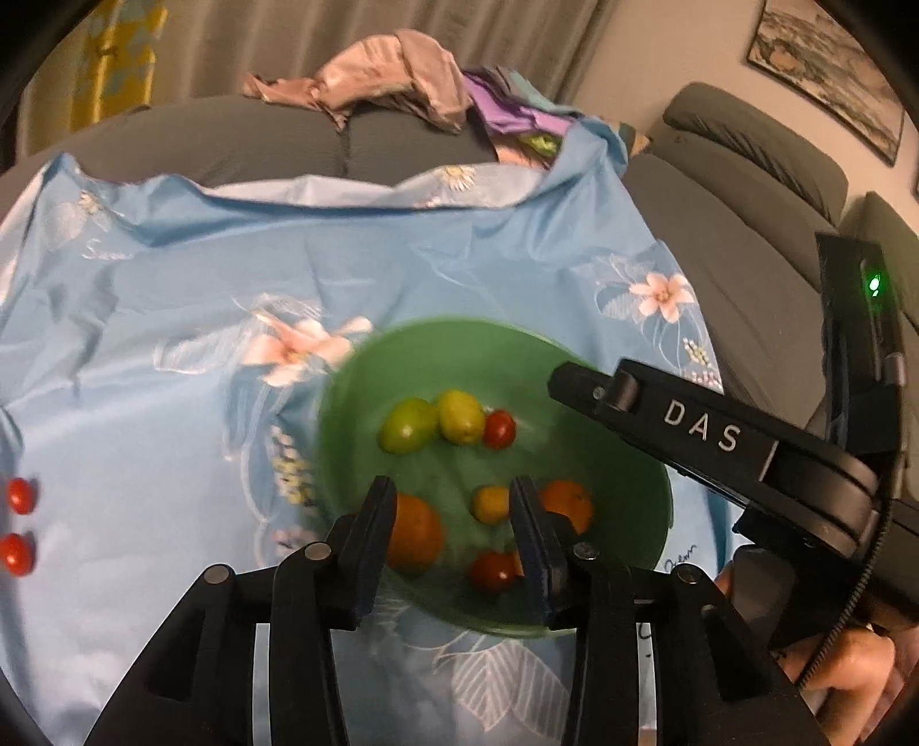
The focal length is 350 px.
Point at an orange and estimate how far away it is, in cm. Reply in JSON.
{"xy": [566, 498], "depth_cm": 21.6}
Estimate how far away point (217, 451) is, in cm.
20.1
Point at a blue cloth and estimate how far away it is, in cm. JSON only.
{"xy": [177, 322], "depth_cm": 24.8}
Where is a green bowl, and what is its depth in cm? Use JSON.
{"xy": [499, 364], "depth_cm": 26.6}
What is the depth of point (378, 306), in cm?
31.6
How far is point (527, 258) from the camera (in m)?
0.56
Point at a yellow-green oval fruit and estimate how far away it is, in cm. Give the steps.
Location: (409, 426)
Opposite edges: (395, 454), (425, 401)
Apparent span = sqrt((425 - 395)^2 + (454 - 401)^2) = 61 px
Physical span ≈ 4.2 cm
Depth = focal length * physical span / apparent span = 350 * 4.2 / 61 = 24.1 cm
